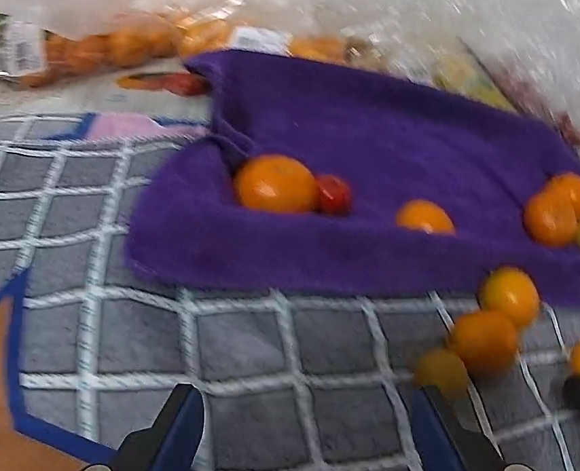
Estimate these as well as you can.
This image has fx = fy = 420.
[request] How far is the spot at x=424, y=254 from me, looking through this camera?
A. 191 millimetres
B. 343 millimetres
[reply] A.
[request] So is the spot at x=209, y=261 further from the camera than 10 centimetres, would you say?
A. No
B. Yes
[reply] B.
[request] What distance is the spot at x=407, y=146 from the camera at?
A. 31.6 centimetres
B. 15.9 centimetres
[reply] A.
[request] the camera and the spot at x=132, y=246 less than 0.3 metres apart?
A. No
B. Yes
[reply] B.
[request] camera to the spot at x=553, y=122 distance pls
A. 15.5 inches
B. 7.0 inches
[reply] A.
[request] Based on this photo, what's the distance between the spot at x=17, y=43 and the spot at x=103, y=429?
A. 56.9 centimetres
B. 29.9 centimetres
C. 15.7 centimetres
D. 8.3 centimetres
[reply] B.
